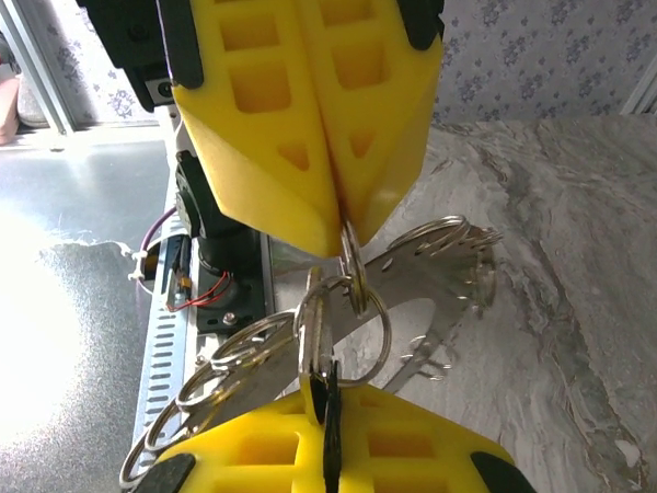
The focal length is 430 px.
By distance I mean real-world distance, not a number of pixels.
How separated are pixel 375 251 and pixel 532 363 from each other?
20.6 cm

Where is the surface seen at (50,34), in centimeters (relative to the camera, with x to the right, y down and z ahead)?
(-38.2, -29.2, 57.9)

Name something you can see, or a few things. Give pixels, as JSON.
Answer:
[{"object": "flat metal tag", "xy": [434, 277]}, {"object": "keyring", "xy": [382, 314]}, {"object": "key", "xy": [318, 342]}]

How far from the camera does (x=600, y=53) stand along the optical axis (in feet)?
2.402

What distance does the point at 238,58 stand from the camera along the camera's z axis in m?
0.078

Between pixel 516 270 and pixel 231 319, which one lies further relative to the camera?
pixel 516 270

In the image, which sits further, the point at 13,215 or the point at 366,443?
the point at 13,215

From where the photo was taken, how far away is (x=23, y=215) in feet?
1.757

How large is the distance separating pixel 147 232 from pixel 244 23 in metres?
0.471

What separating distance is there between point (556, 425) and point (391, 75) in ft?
1.342

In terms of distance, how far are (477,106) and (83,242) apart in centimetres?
67.0

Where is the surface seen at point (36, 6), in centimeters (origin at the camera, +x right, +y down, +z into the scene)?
(-38.3, -31.6, 55.2)

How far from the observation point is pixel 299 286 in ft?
1.568

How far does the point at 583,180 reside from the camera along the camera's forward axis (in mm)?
627

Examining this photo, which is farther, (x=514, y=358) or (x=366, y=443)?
(x=514, y=358)

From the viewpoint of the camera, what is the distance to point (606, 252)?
0.530 metres

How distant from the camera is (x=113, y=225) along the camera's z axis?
52.9 cm

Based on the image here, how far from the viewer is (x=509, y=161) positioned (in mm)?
652
